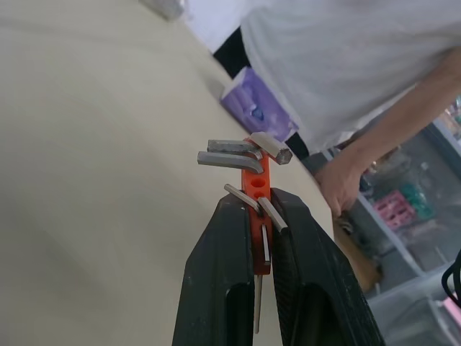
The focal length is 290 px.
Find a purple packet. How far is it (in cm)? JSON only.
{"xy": [251, 108], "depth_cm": 50.0}
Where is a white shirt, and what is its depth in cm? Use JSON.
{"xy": [346, 58], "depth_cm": 64.1}
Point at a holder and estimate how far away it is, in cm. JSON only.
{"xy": [256, 176], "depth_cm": 9.4}
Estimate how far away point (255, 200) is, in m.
0.087
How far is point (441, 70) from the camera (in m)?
0.562
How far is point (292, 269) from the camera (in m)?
0.063
